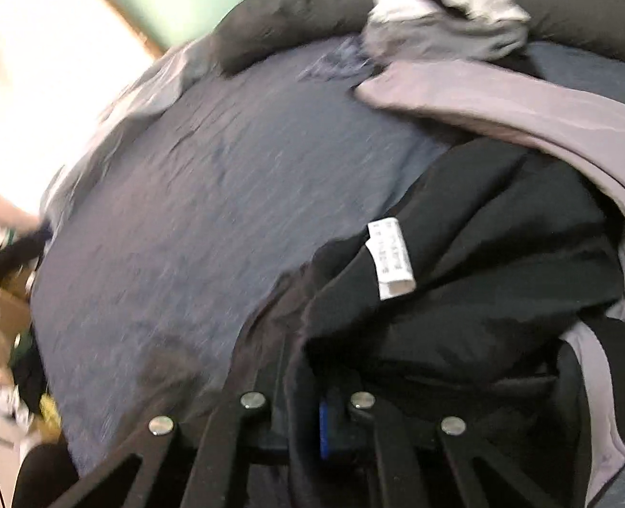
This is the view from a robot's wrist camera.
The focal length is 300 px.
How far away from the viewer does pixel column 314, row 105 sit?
about 431mm

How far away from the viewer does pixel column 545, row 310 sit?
about 98mm

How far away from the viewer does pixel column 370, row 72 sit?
about 437mm

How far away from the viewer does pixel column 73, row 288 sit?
about 473mm

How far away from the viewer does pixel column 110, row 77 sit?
about 1211mm

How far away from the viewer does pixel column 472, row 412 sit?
about 105mm

